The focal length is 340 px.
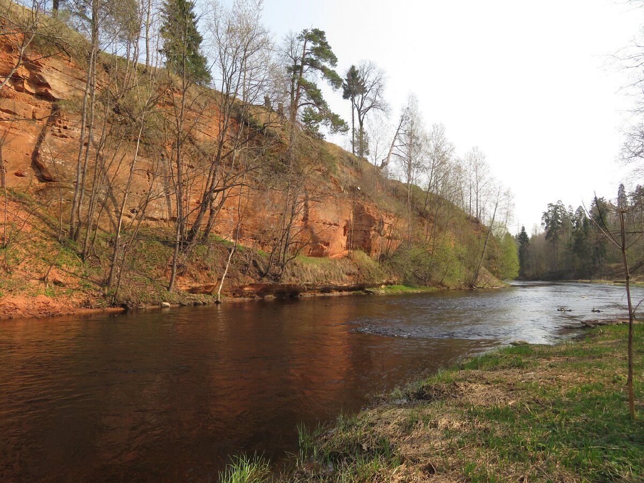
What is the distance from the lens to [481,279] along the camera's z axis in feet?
137

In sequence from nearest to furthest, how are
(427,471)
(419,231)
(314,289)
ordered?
(427,471), (314,289), (419,231)

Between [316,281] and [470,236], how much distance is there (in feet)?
86.9

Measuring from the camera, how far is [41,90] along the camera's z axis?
1661 centimetres

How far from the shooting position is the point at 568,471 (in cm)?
278

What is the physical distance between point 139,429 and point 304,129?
878 inches

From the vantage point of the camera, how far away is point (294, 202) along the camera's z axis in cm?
2364

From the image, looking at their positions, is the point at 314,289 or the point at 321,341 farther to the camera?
the point at 314,289

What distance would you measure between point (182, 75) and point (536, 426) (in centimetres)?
2239

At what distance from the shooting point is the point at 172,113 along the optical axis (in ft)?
73.0

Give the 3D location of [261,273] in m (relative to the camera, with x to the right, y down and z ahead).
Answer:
(-3.97, 2.14, 22.17)

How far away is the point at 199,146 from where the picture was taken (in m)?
23.7

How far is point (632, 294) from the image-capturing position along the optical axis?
28.6 metres

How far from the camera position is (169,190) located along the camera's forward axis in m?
20.6

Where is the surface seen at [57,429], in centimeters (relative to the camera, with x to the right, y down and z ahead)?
(-344, 244, 438)

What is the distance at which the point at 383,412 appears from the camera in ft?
15.4

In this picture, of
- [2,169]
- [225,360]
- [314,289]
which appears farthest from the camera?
[314,289]

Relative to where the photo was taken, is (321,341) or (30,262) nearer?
(321,341)

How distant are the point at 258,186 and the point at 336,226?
8.62 metres

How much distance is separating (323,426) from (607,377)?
4.60 metres

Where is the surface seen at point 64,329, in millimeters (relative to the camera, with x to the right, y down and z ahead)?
(-7666, 2609, 10016)

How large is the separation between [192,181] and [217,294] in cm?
775

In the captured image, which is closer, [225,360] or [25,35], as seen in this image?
[225,360]
